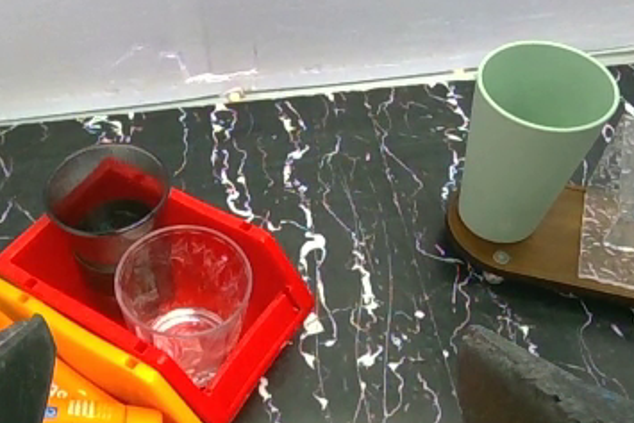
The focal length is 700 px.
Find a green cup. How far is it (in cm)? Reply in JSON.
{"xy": [540, 138], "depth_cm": 42.0}
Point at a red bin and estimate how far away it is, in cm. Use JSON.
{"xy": [258, 331], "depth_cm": 46.1}
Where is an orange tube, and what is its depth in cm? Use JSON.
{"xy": [84, 420], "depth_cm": 39.8}
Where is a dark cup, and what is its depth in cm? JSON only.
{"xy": [108, 200], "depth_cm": 50.0}
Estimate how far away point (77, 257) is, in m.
0.46
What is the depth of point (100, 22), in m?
0.62
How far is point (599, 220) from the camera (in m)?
0.47
